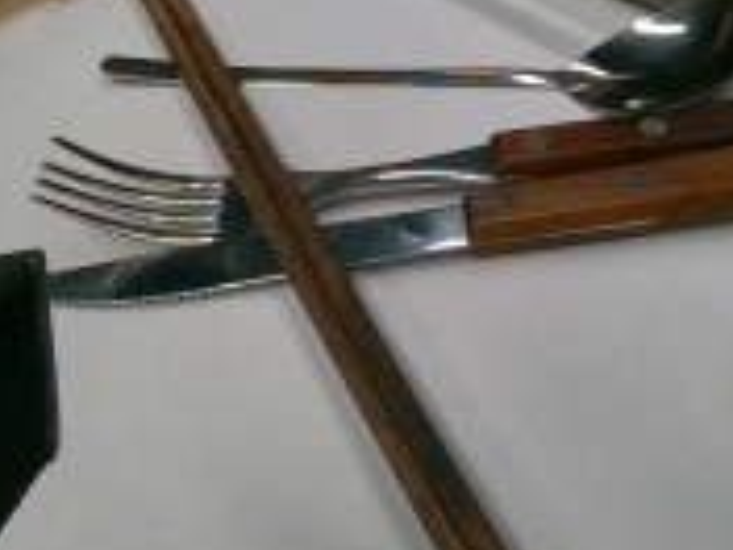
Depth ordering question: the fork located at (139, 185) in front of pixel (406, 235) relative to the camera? No
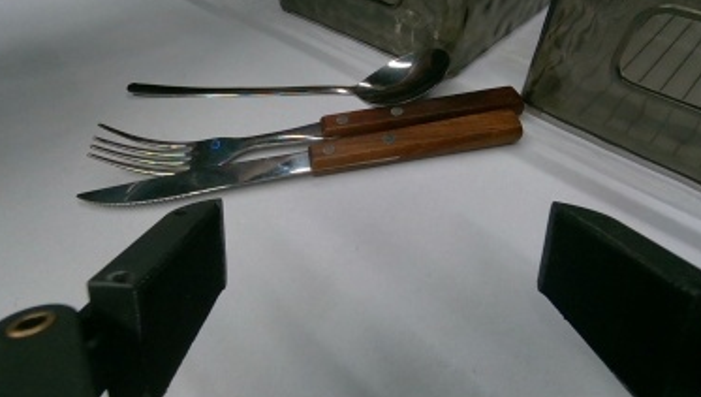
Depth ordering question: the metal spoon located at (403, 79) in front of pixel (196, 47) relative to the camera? Yes
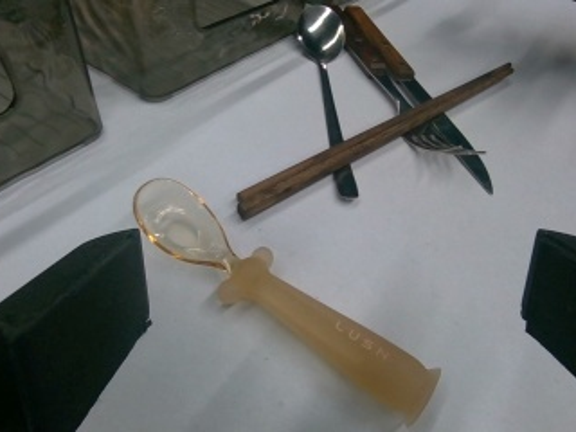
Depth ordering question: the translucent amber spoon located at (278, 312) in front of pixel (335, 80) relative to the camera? Yes
